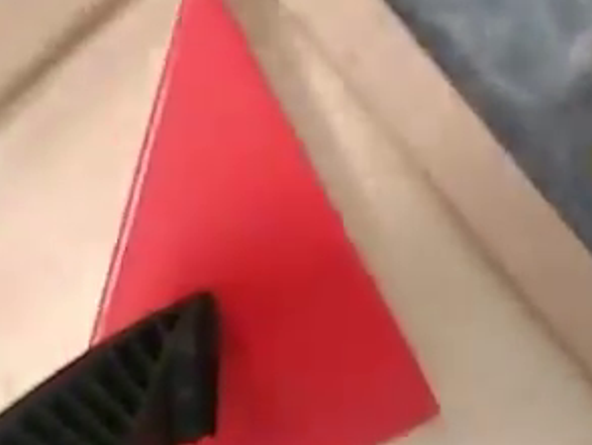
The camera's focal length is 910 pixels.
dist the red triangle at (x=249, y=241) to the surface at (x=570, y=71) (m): 0.048
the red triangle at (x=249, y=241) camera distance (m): 0.124
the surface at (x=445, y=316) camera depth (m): 0.129
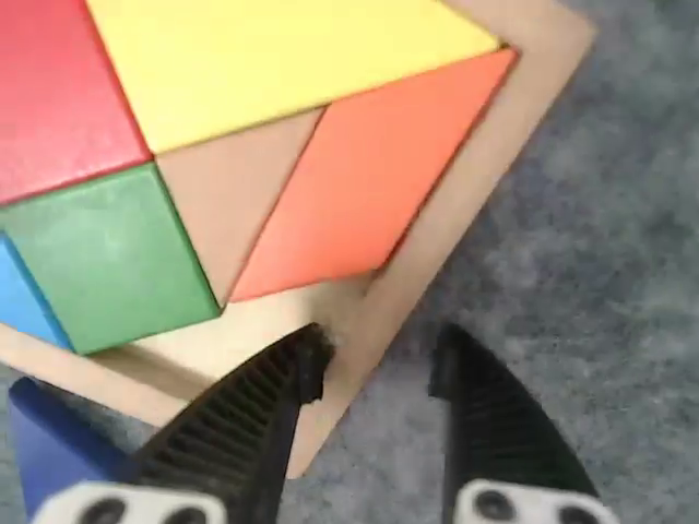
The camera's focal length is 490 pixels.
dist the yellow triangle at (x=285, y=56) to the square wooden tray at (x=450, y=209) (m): 0.045
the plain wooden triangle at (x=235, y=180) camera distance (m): 0.103
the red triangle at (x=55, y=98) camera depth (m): 0.095
